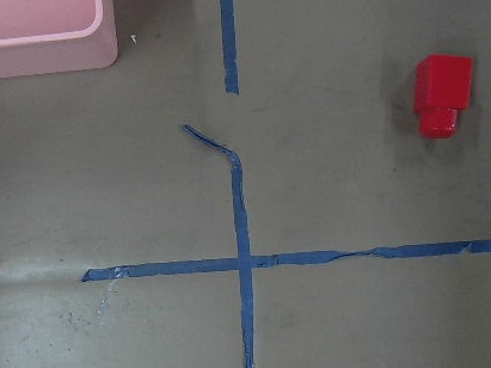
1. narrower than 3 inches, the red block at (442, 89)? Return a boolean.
true
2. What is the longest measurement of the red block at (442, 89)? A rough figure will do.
about 2 inches
